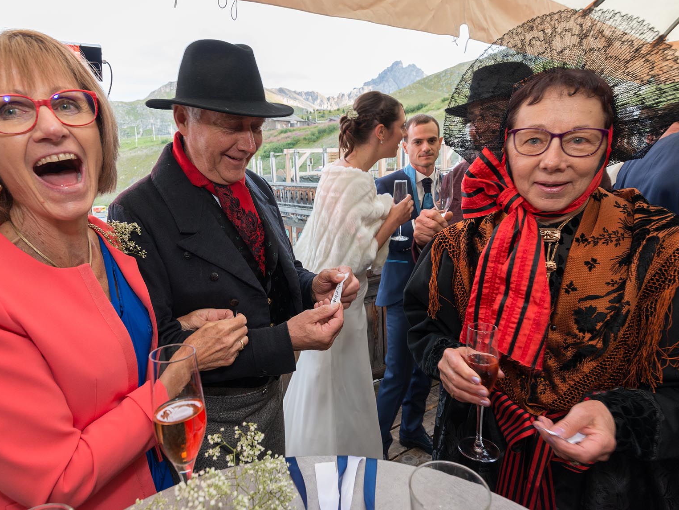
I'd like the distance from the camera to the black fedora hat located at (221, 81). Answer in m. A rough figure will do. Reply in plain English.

In camera coordinates, the black fedora hat located at (221, 81) has a depth of 1.08 meters.

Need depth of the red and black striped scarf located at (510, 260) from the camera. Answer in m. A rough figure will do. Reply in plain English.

In camera coordinates, the red and black striped scarf located at (510, 260) has a depth of 0.99 meters.

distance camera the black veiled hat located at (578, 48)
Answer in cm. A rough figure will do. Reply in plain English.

The z-distance from the camera to the black veiled hat located at (578, 48) is 96 centimeters.

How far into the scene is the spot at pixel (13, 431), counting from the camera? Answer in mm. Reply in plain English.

The camera is separated from the spot at pixel (13, 431) by 685 millimeters.

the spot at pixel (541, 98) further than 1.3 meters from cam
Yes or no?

no

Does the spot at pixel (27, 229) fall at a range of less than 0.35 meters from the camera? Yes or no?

no

